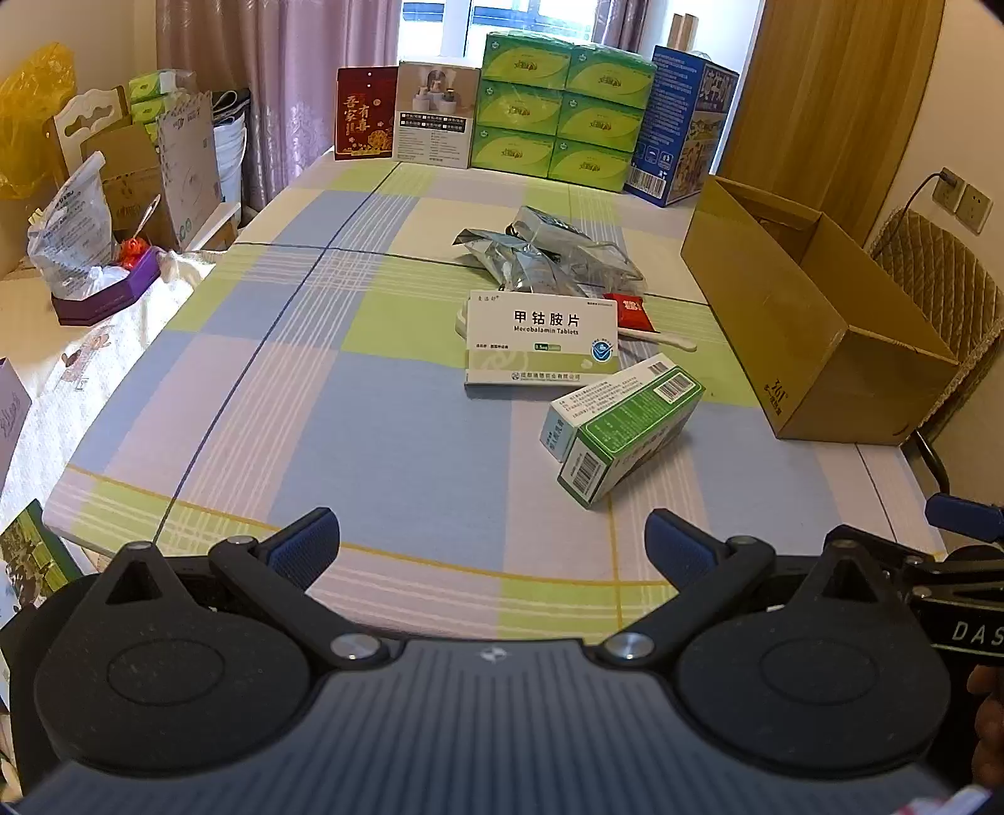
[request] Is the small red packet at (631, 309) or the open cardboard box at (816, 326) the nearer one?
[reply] open cardboard box
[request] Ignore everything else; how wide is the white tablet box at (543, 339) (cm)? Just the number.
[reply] 7.1
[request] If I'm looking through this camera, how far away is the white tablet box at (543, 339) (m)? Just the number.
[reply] 0.353
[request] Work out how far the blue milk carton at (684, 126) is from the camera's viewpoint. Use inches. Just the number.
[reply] 24.0
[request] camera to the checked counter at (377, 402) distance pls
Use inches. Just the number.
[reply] 13.5
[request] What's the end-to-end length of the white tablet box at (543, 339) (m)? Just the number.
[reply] 0.122
